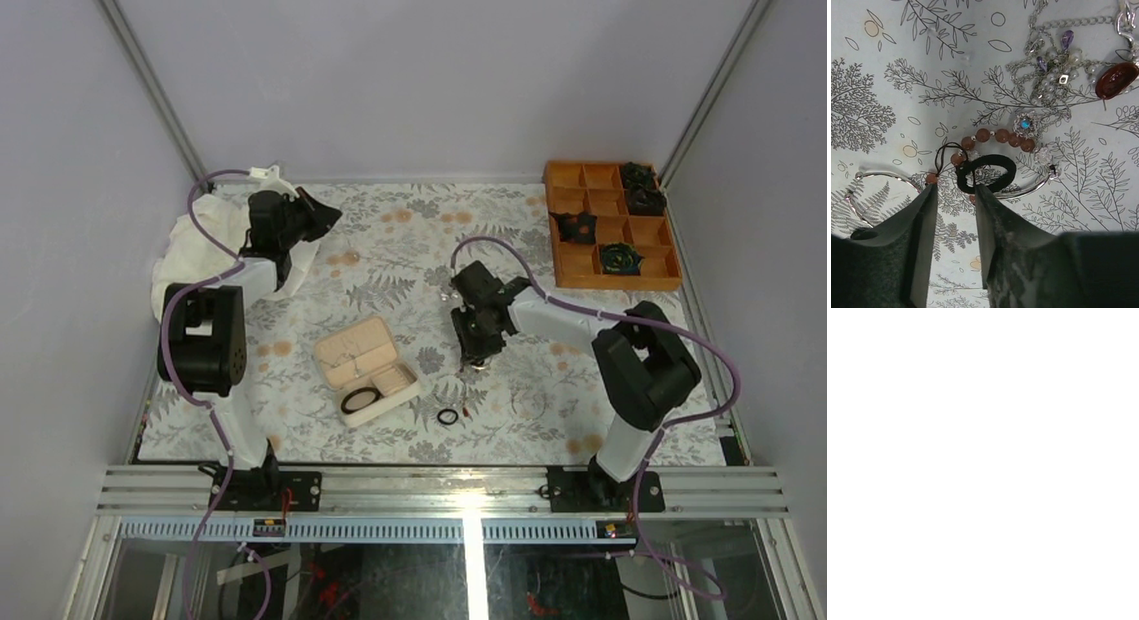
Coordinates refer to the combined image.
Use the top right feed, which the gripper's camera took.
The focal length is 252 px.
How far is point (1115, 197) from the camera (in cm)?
15.4
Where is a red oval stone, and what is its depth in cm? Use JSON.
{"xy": [1116, 77], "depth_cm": 11.3}
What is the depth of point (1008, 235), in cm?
7.4
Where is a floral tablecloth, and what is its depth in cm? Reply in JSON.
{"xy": [847, 96], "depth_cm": 14.7}
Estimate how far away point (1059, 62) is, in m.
0.12
